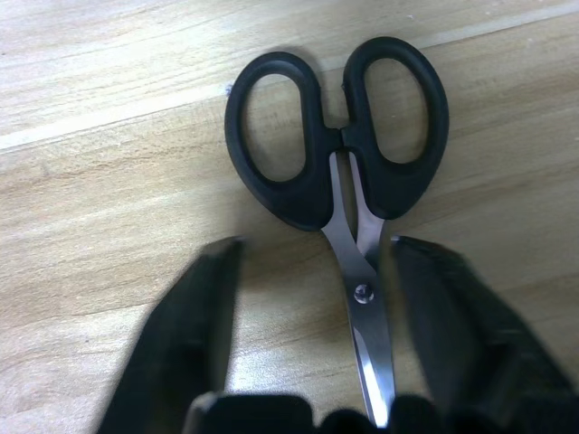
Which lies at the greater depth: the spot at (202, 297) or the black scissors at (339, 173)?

The black scissors at (339, 173)

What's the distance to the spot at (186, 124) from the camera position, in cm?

11.8 centimeters

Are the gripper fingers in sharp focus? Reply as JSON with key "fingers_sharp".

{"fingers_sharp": false}

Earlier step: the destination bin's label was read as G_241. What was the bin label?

G_241

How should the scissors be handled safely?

Keep clear of the sharp tip

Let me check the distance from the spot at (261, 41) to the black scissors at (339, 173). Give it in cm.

5.2 centimeters

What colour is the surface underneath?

The surface is a light tan wood colour.

